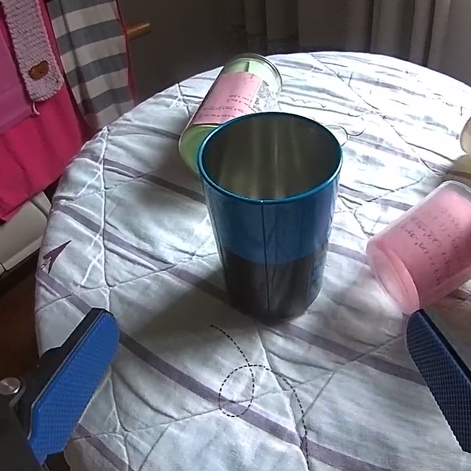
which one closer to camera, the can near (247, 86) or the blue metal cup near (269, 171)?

blue metal cup

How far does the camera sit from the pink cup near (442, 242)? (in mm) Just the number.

177

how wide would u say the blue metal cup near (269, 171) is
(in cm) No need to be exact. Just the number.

6

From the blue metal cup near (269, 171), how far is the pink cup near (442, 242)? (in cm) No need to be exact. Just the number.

11

